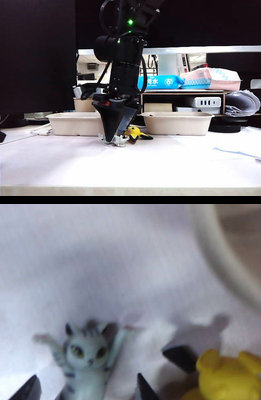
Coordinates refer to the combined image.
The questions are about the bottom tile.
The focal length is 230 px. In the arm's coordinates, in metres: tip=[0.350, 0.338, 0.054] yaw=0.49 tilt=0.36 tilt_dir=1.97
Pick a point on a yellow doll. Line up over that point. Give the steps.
Yellow doll: at (223, 379)
Where the gripper would land: (89, 376)
Error right in the image ~ 0.053 m
Error up in the image ~ 0.001 m
Image right, in the arm's axes = (cos(yaw), sin(yaw)) = (cos(0.49), sin(0.49)) = (0.882, 0.471)
Image up, in the arm's axes = (-sin(yaw), cos(yaw)) = (-0.471, 0.882)
Move = error right * image right + error up * image up = 0.053 * (0.882, 0.471) + 0.001 * (-0.471, 0.882) = (0.046, 0.026) m
Goal = tip + move = (0.350, 0.338) + (0.046, 0.026) = (0.396, 0.364) m
Length of the move = sqrt(0.046**2 + 0.026**2) = 0.053 m
Lined up before moving (within 0.02 m)? 0.053 >= 0.02, so no
